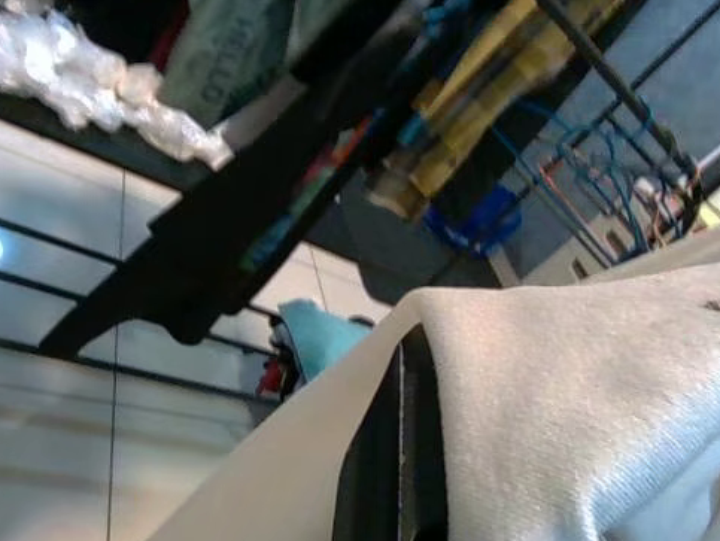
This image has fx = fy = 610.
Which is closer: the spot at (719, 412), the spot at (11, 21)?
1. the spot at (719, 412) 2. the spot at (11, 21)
1

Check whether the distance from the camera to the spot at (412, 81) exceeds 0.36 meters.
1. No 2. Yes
2

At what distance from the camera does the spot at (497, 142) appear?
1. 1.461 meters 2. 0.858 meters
2

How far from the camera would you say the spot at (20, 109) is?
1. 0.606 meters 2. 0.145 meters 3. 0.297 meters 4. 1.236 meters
4

